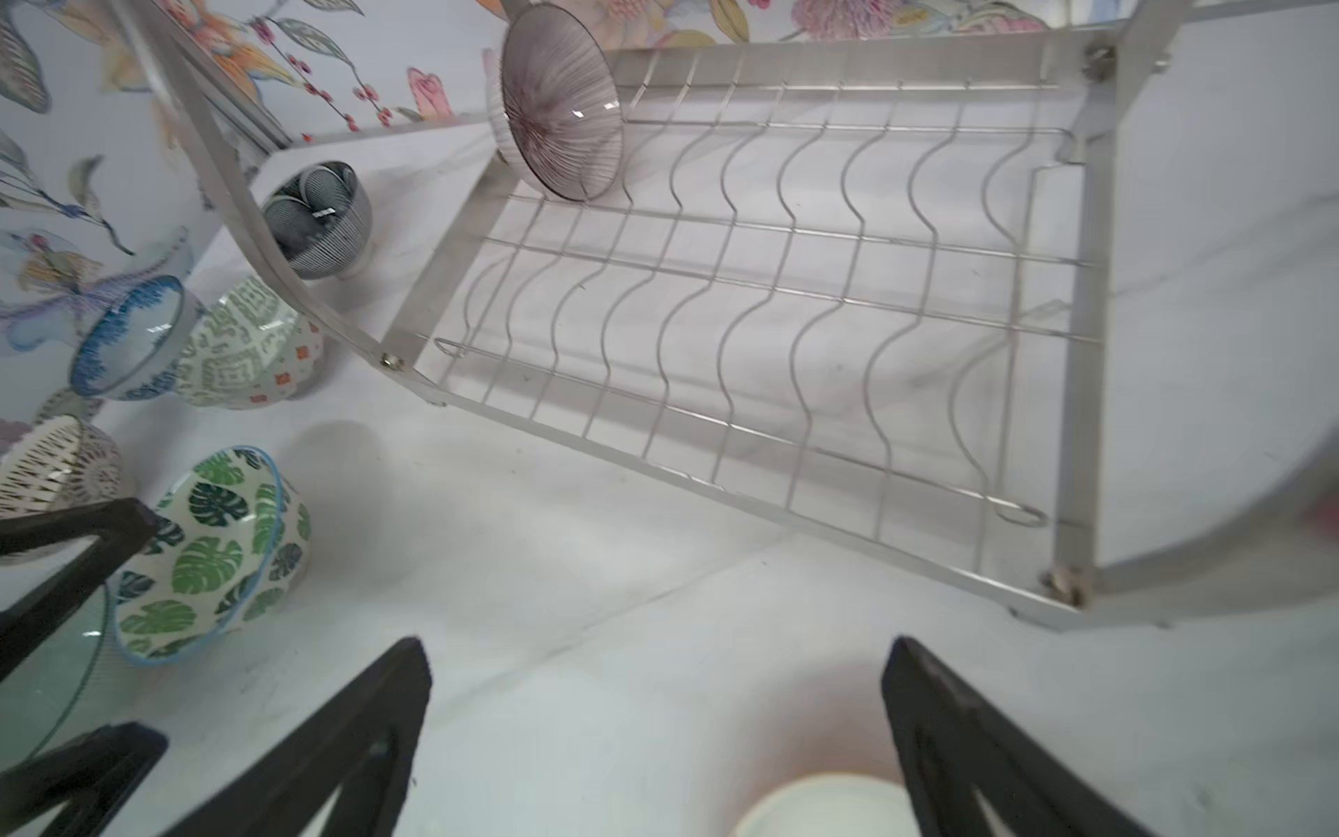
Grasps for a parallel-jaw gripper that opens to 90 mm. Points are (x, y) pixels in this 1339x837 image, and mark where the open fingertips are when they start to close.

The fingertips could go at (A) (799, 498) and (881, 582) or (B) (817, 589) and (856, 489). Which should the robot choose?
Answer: B

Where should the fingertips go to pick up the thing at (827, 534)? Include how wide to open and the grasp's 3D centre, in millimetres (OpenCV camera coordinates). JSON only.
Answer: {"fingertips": [[814, 559], [831, 504]], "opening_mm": 28, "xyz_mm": [88, 65, 239]}

